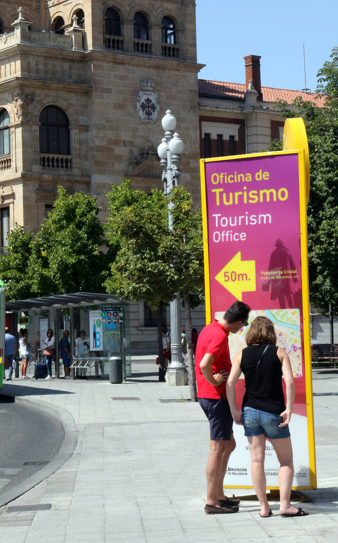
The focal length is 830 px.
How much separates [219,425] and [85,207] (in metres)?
27.1

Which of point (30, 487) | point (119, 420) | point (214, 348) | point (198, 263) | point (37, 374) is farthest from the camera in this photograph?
point (37, 374)

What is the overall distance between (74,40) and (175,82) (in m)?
5.90

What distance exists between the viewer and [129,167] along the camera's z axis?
4100cm

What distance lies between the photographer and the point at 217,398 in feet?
23.1

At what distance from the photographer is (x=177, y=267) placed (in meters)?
17.4

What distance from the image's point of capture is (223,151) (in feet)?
151

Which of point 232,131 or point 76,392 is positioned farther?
point 232,131

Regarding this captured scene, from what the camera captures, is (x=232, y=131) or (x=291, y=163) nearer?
(x=291, y=163)

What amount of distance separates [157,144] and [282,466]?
36056 mm

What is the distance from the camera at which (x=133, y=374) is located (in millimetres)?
29031

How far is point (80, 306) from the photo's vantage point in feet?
85.7

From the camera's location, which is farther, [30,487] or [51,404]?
[51,404]

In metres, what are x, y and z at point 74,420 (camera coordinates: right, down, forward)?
(-1.67, 2.62, 14.55)

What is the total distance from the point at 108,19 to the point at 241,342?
36179mm

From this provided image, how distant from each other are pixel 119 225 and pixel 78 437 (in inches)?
249

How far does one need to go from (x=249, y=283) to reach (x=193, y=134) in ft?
120

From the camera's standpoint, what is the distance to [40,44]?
3938 centimetres

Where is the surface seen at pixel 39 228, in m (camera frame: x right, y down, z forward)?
(-6.12, -2.04, 38.97)

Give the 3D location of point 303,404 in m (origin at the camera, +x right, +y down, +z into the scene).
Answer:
(1.22, 1.22, 7.55)

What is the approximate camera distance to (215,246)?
26.1 feet

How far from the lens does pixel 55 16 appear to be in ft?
146

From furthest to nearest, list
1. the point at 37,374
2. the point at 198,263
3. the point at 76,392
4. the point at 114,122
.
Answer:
1. the point at 114,122
2. the point at 37,374
3. the point at 76,392
4. the point at 198,263
